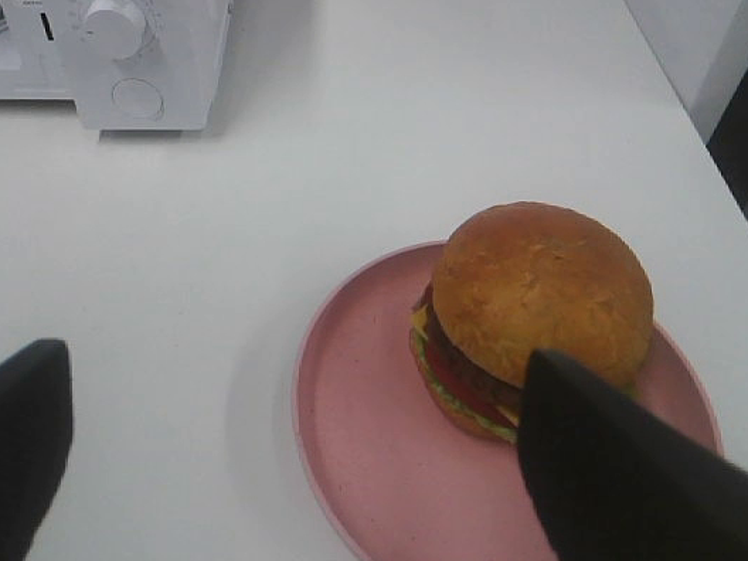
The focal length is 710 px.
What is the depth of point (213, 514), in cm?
33.4
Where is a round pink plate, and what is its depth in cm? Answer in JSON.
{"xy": [360, 428], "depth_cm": 34.9}
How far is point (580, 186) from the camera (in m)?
0.474
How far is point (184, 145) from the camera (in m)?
0.520
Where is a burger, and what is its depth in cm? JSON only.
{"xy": [539, 298], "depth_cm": 29.5}
